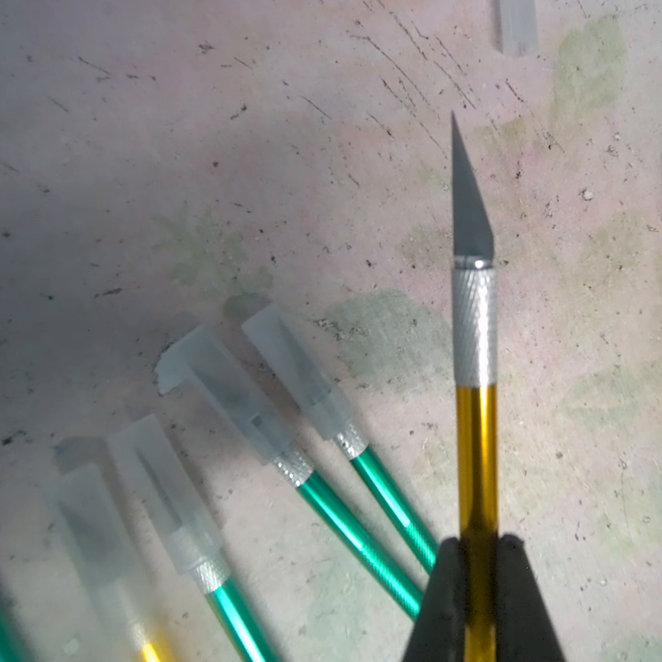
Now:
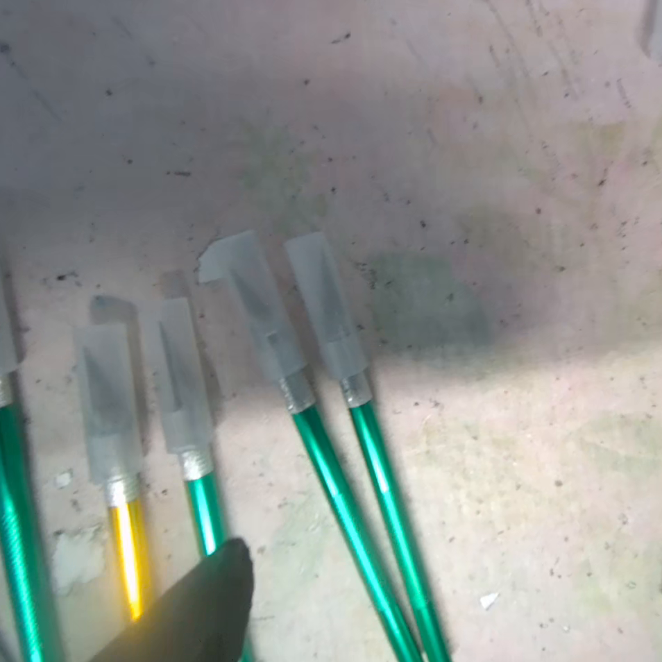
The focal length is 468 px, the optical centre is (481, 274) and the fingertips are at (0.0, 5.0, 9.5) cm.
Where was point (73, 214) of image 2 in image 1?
[2, 372]
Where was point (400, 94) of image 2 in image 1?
[311, 148]
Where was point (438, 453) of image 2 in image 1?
[444, 470]
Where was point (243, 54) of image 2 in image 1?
[142, 155]
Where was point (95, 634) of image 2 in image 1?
out of view
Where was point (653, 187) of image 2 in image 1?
[562, 165]
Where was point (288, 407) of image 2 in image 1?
[290, 482]
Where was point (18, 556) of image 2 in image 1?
out of view
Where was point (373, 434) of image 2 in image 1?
[380, 475]
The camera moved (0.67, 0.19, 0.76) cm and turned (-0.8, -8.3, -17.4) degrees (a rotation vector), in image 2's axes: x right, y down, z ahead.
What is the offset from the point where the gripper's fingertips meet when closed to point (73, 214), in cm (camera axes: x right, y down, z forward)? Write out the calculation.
Same point in image 1: (2, 372)
Lens distortion: small
Corrected for the turn = (2, 372) rotated by (0.8, 8.3, 17.4) degrees = (118, 234)
Shift in x = 118 − 73 = 45 px
Pixels from centre = 118 − 481 = -363 px
Depth = (focal length × move right − pixels from centre × move ahead) / shift = (468 × 0.67 − (-363) × 0.76) / 45 = (313.56 − (-275.88)) / 45 = 589.44 / 45 = 13.1 cm
Right of the camera = (x − centre x) × depth / focal length = (73 − 481) × 13.1 / 468 = -11.4 cm
Down from the camera = (y − centre y) × depth / focal length = (214 − 274) × 13.1 / 468 = -1.7 cm
From the fingertips = (right, down, depth) − fingertips = (-11.4, -1.7, 13.1) − (0.0, 5.0, 9.5) = (-11.4, -6.7, 3.6) cm
Between the fingers? no
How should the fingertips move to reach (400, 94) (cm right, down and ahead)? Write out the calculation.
Same point in image 1: (311, 148)
Lens distortion: small, but non-square pixels can throw off triangulation
Estimated depth ≈ 13.8 cm
Right of the camera ≈ -2.4 cm
Down from the camera ≈ -5.0 cm
From the fingertips = (right, down, depth) − fingertips = (-2.4, -5.0, 13.8) − (0.0, 5.0, 9.5) = (-2.4, -10.0, 4.3) cm
Between the fingers? no
